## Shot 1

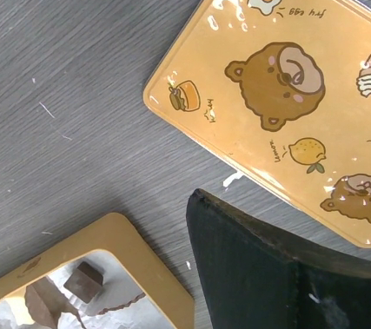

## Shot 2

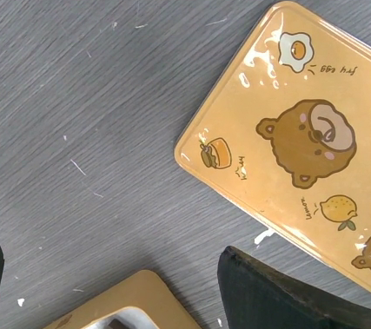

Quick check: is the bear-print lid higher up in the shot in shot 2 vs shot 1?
no
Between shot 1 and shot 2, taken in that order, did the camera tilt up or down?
up
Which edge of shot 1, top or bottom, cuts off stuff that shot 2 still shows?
top
